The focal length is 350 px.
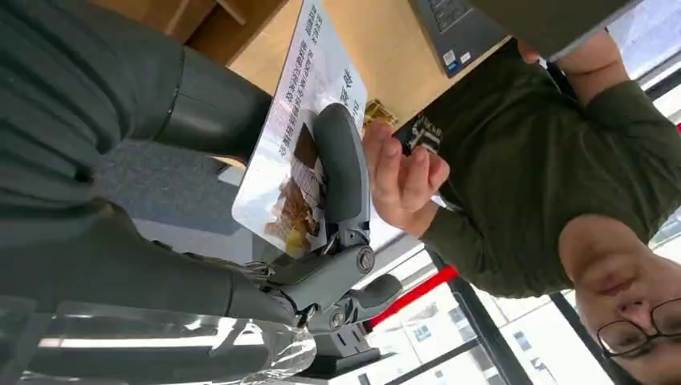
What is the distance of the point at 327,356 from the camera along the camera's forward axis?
1.09 metres

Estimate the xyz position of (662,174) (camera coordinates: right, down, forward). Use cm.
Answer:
(55.5, -3.6, 59.3)

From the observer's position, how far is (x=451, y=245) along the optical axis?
2.401 feet

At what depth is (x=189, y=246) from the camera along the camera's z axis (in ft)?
6.23

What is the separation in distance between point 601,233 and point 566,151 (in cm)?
16.9

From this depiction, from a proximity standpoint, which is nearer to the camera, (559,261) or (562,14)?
(562,14)

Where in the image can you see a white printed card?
(301, 152)

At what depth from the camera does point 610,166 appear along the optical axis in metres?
0.63

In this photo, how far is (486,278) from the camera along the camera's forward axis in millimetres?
746

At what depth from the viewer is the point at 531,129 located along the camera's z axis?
0.71m

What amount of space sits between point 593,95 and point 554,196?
0.691ft

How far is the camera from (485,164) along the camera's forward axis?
2.442ft

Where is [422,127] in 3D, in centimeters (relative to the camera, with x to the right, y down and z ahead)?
(19.2, -16.0, 81.6)

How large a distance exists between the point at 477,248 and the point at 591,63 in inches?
16.19

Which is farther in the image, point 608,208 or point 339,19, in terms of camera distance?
point 608,208

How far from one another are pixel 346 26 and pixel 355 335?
3.503 feet

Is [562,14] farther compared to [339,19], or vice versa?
[339,19]

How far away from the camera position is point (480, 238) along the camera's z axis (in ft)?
2.43
